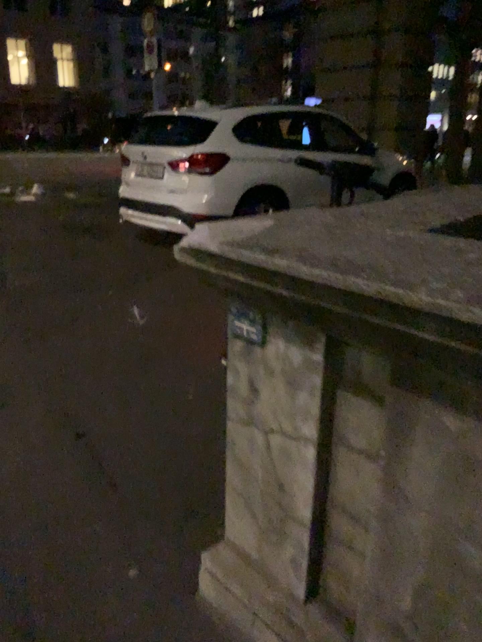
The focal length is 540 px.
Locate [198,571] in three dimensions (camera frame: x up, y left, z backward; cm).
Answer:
(-76, 12, -158)

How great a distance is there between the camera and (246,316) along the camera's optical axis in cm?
121

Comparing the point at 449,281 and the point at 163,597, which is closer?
the point at 449,281

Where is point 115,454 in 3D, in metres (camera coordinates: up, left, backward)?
(-0.59, 0.52, -2.25)

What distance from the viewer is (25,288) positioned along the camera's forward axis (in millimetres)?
4570

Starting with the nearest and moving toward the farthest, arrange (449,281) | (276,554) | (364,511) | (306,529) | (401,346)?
(449,281)
(401,346)
(364,511)
(306,529)
(276,554)

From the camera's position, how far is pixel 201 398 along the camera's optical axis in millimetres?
2734

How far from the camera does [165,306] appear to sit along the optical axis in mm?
4176

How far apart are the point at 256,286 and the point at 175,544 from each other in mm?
1086

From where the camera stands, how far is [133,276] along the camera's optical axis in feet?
16.3

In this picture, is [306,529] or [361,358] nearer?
[361,358]

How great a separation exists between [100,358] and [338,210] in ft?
7.35

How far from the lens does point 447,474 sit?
912 mm

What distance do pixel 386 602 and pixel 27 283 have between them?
169 inches

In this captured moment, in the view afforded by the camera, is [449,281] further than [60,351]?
No

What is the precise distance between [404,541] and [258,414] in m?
0.41

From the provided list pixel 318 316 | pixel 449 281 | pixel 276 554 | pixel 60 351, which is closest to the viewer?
pixel 449 281

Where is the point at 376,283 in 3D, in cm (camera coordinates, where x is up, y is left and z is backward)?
(5, -21, -82)

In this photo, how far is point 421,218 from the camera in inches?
48.1

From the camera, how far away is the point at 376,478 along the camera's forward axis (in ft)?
3.55

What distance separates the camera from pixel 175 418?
8.32ft

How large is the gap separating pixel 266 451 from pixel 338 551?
0.27 metres

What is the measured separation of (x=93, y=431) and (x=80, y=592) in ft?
2.99
